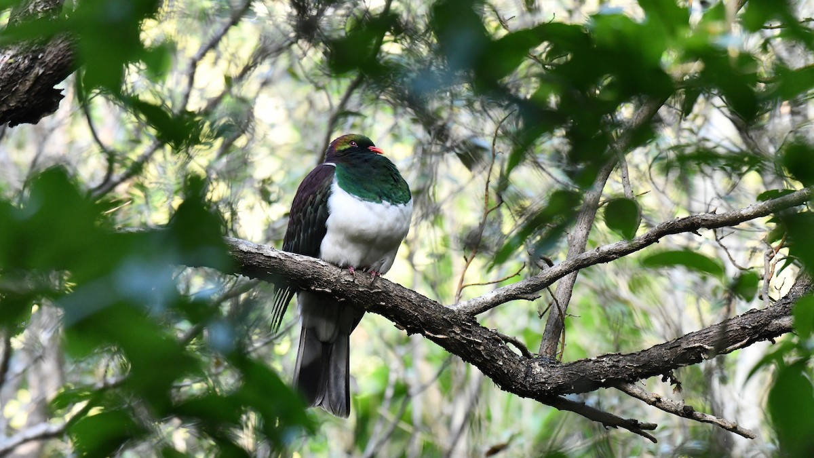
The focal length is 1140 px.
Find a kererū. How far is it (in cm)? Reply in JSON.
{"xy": [349, 239], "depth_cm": 207.0}
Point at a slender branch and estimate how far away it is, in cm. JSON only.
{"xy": [586, 226], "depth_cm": 168.5}
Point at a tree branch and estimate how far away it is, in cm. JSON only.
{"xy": [491, 340], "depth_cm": 165.0}
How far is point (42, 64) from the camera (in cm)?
170.6
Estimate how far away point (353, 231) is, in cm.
205.4
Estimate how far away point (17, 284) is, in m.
0.939
